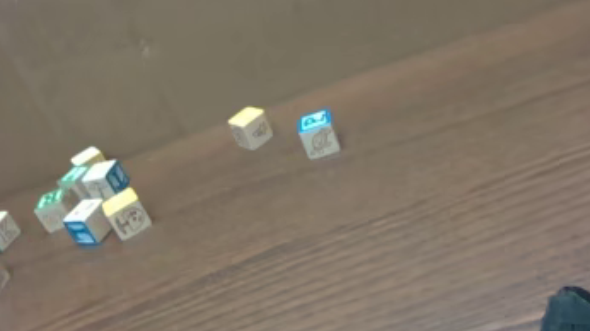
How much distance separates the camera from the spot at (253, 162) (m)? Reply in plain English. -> 0.533m or so.
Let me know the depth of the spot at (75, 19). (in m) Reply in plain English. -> Around 0.591m.
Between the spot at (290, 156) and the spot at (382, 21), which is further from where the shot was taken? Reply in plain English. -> That's the spot at (382, 21).
